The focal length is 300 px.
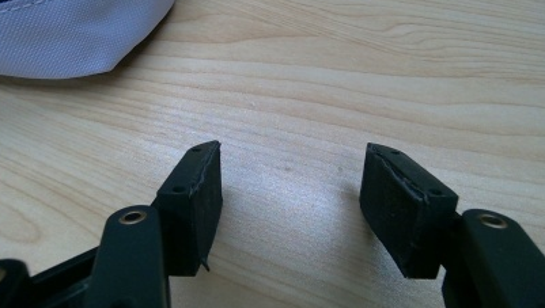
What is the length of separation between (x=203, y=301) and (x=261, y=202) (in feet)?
0.123

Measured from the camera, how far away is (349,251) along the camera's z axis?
0.100 meters

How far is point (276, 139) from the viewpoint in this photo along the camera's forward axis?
0.122 metres

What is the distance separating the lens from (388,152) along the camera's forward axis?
8.6cm

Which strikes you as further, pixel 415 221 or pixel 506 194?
pixel 506 194

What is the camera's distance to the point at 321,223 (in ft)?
0.343

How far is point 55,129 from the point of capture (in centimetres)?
12.2

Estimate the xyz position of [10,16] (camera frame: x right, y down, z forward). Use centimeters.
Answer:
(-8.8, -4.6, 9.7)

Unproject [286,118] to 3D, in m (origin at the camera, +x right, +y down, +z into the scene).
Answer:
(0.006, -0.015, 0.127)

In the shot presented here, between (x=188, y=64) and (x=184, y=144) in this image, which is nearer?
(x=184, y=144)

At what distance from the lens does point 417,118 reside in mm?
128

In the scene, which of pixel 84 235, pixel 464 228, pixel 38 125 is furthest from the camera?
pixel 38 125

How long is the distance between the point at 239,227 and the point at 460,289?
6.5 cm

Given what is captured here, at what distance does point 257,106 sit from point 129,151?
0.056 meters

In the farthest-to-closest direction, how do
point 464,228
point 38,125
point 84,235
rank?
point 38,125, point 84,235, point 464,228

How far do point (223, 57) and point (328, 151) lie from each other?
0.231 feet

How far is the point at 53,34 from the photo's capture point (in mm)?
107

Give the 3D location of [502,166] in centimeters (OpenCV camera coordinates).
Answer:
(9.1, 0.5, 11.8)

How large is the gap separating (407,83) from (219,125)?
8.9cm

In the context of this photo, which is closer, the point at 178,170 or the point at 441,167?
the point at 178,170

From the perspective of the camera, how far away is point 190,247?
0.224ft

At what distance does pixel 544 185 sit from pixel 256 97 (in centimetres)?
11.9

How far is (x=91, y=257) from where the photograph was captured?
63 millimetres
